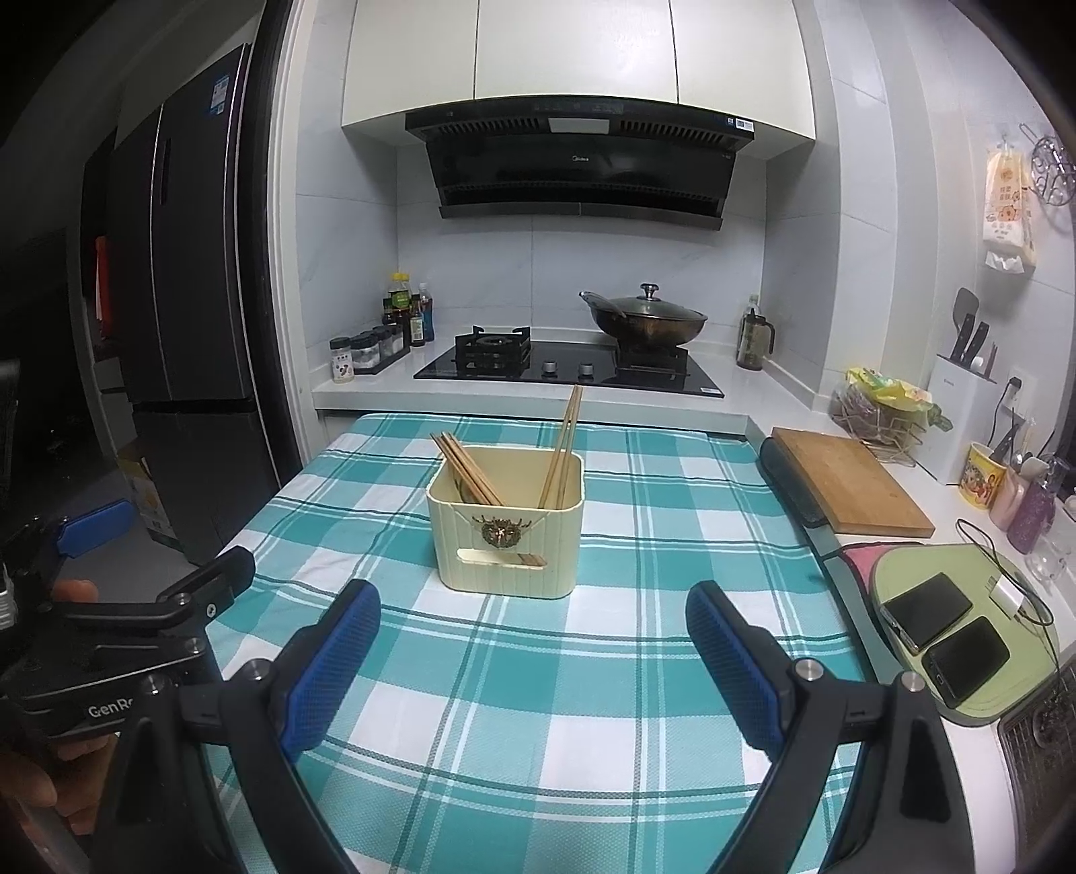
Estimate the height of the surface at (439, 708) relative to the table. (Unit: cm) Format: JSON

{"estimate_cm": 0}

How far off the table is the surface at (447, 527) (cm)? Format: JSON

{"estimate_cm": 9}

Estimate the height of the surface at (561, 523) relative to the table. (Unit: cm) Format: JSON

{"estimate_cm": 11}

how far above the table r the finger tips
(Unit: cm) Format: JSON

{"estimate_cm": 26}

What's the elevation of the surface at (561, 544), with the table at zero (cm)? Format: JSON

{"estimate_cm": 8}

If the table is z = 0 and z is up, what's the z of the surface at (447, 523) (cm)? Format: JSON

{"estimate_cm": 10}

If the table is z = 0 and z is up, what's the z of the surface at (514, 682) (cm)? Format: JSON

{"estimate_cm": 0}

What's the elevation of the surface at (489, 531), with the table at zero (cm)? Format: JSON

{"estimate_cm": 9}

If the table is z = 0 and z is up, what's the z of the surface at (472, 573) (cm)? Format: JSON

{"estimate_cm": 3}

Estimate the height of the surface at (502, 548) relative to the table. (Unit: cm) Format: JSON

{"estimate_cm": 7}

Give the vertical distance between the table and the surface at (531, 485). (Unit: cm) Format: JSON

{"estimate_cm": 7}

